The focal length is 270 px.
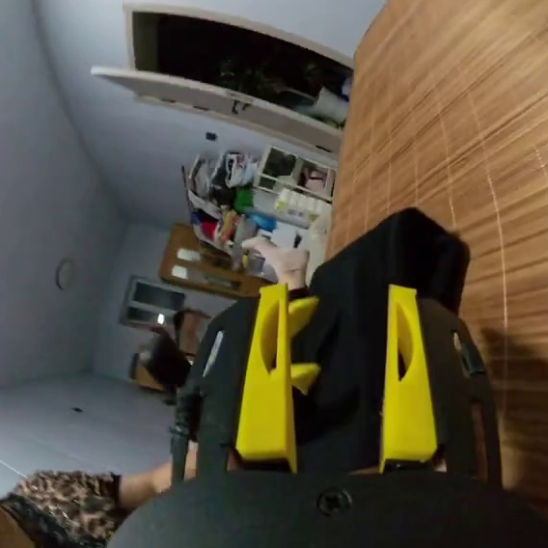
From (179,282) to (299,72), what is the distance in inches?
155.70

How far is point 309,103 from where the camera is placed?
10.224 ft

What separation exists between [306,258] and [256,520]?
918 mm

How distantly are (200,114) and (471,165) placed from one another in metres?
2.822

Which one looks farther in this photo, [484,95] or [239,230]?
[239,230]

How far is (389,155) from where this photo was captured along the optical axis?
1.551ft

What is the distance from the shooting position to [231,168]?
9.192ft

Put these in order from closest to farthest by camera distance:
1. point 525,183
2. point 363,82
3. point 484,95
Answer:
point 525,183 → point 484,95 → point 363,82

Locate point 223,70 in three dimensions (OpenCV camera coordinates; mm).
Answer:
(-704, -2304, 2690)

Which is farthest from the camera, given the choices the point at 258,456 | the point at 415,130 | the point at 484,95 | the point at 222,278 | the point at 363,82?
the point at 222,278

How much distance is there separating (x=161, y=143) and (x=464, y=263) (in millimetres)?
3580

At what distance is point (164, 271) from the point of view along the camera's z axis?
5026 mm

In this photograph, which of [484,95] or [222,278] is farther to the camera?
[222,278]

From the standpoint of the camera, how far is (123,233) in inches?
218.03

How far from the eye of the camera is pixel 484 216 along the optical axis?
0.738 feet

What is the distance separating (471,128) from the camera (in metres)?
0.261

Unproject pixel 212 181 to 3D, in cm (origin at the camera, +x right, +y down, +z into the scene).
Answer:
(-67.9, -97.7, 285.7)

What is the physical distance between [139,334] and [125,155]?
3365 millimetres

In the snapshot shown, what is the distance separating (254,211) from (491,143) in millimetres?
2744

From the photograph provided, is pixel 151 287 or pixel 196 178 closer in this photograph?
pixel 196 178

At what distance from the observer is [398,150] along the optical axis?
439 millimetres

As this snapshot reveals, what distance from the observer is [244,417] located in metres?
0.068

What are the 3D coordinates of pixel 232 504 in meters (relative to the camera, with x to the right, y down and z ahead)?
(-0.012, 0.046, 0.044)
